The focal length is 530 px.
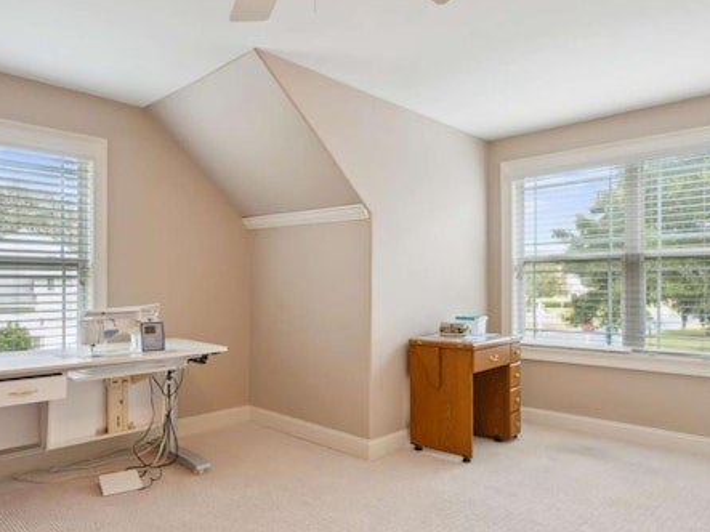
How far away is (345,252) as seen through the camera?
3608 millimetres

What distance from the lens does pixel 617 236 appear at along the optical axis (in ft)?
13.5

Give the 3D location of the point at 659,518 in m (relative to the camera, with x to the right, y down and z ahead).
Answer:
(1.45, 1.21, 2.76)

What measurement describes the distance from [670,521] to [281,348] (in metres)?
2.48

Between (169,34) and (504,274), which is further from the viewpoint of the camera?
(504,274)

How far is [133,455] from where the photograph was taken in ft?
10.9

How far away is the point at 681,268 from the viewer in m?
3.88

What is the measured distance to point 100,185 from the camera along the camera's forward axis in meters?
3.32

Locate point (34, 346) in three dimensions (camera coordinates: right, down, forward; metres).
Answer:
(-1.96, 0.49, 3.05)

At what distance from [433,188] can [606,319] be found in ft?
5.24

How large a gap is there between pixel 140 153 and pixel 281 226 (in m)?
1.14

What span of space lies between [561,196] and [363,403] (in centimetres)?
230

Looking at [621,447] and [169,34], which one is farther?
[621,447]

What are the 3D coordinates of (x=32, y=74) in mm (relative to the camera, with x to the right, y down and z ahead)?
(-1898, -1130, 2930)

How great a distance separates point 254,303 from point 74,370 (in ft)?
5.74

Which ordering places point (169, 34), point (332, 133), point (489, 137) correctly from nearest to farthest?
1. point (169, 34)
2. point (332, 133)
3. point (489, 137)

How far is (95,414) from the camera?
290 cm

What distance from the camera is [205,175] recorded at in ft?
12.9

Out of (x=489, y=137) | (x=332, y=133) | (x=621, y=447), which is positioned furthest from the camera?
(x=489, y=137)

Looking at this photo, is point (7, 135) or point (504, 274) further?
point (504, 274)

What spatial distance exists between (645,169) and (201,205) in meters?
3.19

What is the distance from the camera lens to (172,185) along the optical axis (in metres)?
3.73

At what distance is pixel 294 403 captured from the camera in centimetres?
390
